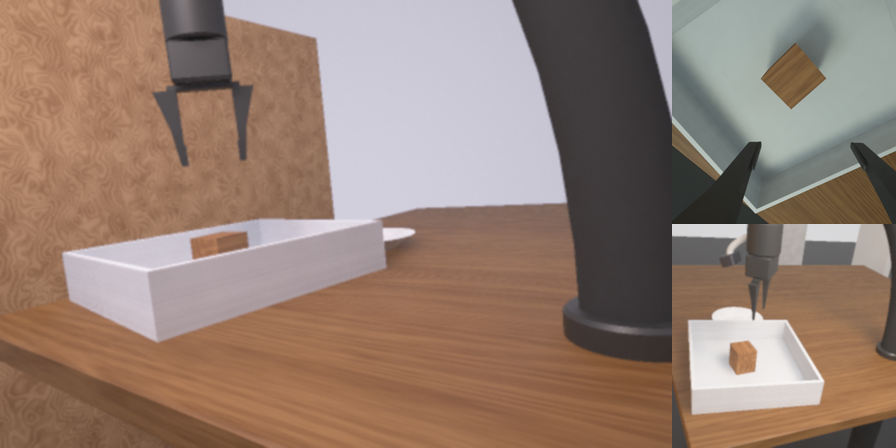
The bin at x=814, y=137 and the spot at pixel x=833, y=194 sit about 139 millimetres from each other.
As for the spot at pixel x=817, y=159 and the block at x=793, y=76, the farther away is the spot at pixel x=817, y=159.
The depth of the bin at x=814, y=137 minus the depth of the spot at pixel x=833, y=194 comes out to -49 millimetres.
